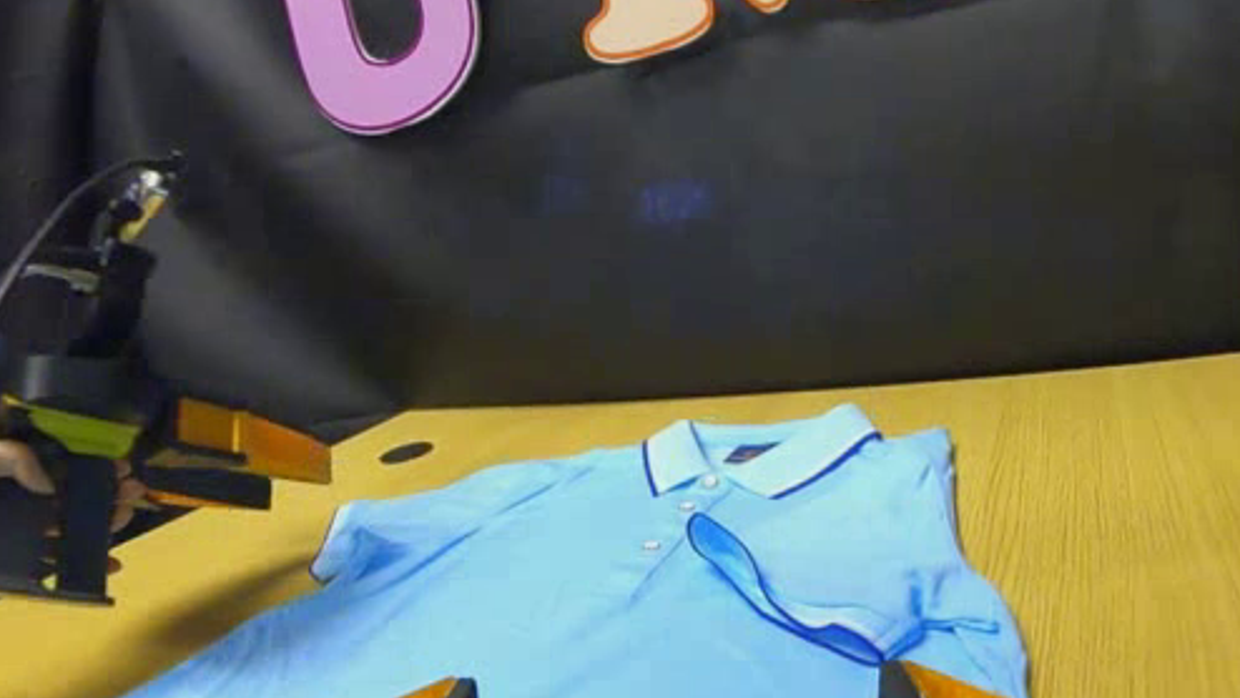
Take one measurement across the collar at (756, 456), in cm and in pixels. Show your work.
Real span ≈ 14.5 cm
Opposite edges: (647, 468), (859, 445)
Span in the image = √((859 − 647)² + (468 − 445)²) = 213 px
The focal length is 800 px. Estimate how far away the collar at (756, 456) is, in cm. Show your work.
Depth = focal length × real span / span in the image = 800 × 14.5 / 213 = 54.5 cm
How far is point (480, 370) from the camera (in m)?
0.82
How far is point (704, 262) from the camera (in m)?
0.69
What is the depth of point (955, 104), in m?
0.56
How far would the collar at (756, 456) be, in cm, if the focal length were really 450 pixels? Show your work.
Depth = focal length × real span / span in the image = 450 × 14.5 / 213 = 30.6 cm
